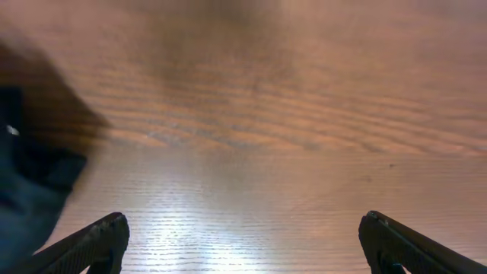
What lateral offset do the fingertips have to make up to be aligned with the cloth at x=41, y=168, in cm? Tell me briefly.

15.5 cm to the left.

